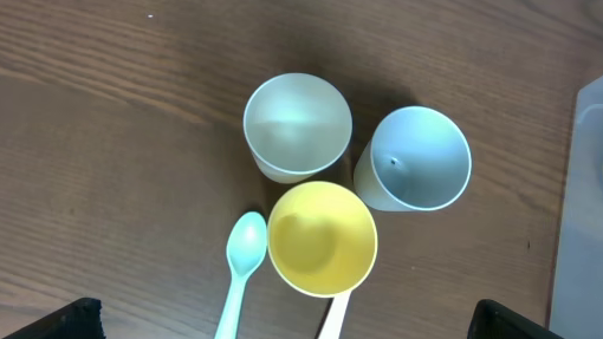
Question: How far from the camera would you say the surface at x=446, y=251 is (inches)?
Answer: About 14.0 inches from the camera.

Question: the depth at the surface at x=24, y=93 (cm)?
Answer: Around 33.2 centimeters.

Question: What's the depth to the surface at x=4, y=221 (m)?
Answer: It's 0.304 meters away.

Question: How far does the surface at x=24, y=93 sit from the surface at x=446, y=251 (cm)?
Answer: My estimate is 40.9 centimeters.

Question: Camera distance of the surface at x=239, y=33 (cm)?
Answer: About 37.8 centimeters.

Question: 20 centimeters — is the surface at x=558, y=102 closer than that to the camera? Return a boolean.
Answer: False

